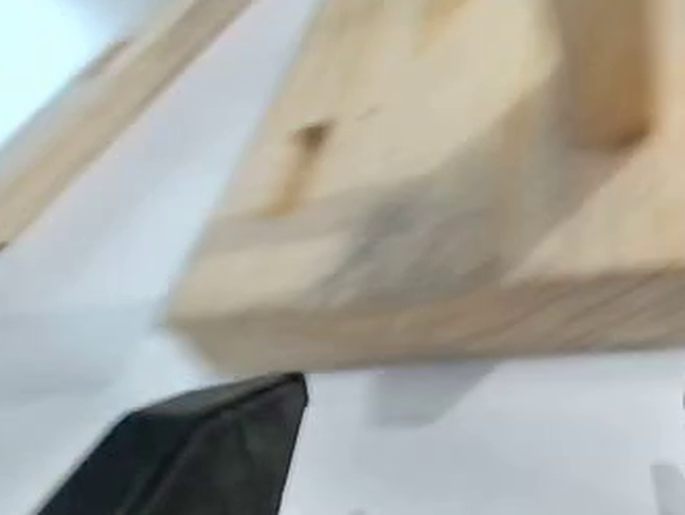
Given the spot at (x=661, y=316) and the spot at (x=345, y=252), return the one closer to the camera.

The spot at (x=661, y=316)

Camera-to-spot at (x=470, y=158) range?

15.1 cm

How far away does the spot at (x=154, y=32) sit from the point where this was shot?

35.3 cm

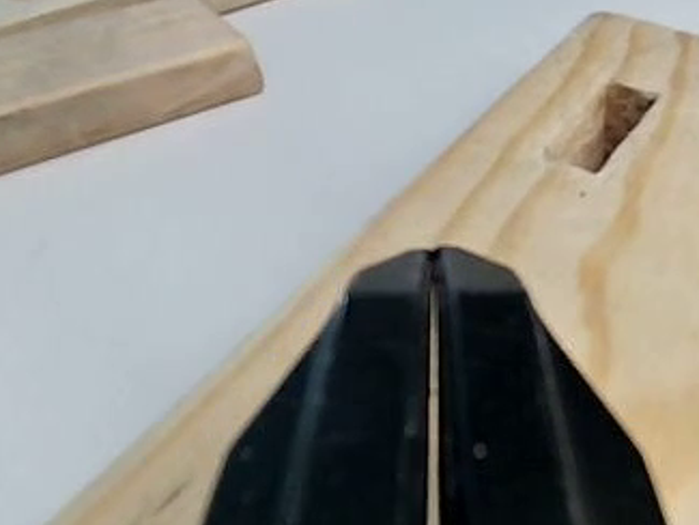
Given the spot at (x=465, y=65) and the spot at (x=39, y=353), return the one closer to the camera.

The spot at (x=39, y=353)

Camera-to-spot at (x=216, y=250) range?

15.5 cm

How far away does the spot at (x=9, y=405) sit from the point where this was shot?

12.9 cm

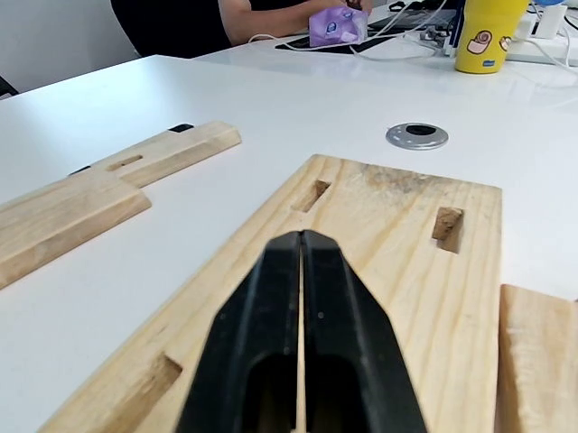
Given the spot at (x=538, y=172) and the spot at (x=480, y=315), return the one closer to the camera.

The spot at (x=480, y=315)

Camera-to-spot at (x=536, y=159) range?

23.3 cm

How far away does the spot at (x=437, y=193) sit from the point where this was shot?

17.1 cm

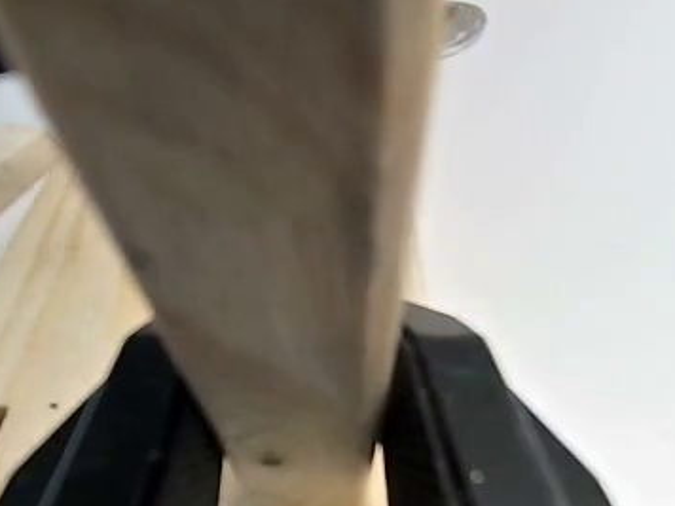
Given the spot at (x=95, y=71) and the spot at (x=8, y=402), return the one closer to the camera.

The spot at (x=95, y=71)

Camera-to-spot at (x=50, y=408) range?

14.3 cm

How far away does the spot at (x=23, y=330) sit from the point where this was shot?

16.5 cm

